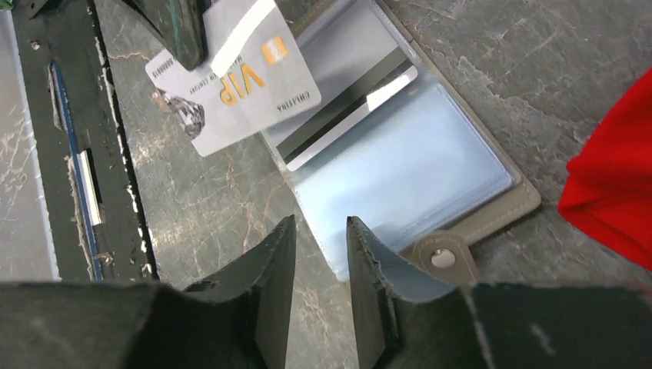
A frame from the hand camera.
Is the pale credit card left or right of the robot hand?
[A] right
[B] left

[B]

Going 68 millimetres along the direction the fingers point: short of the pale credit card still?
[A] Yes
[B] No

[B]

